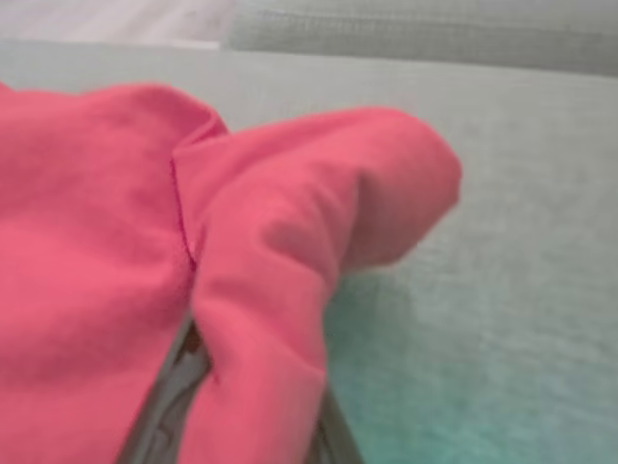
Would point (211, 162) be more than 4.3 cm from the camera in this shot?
Yep
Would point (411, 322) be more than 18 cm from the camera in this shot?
Nope
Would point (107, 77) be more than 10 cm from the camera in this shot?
Yep
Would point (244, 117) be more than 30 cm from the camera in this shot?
Nope
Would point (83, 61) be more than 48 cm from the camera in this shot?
Nope
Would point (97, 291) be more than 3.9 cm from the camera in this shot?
Yep
